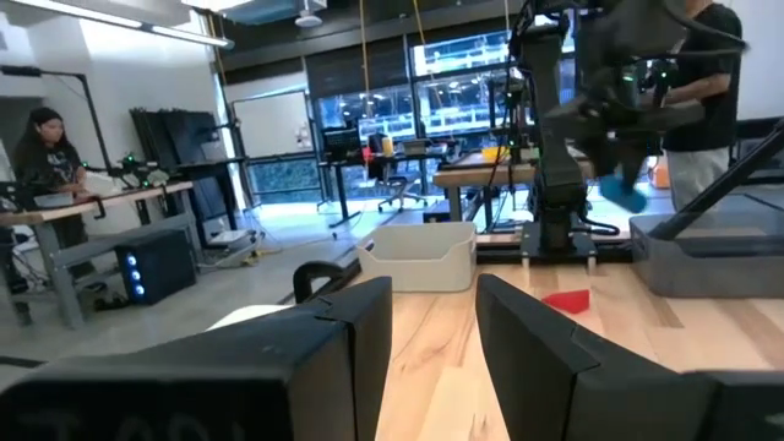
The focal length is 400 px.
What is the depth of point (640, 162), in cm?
46.9
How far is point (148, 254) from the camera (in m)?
3.06
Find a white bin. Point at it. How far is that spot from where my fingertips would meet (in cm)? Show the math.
Where the fingertips would meet: at (432, 294), depth ≈ 11.0 cm
White bin: at (425, 262), depth ≈ 63.5 cm
Ahead = object depth − fingertip depth = 63.5 − 11.0 = 52.5 cm
Right of the fingertips ≈ 3.7 cm
Down from the fingertips ≈ 4.1 cm
Straight-line distance = √(ahead² + right² + down²) = √(52.5² + 3.7² + 4.1²) = 52.8 cm
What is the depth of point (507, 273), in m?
0.68
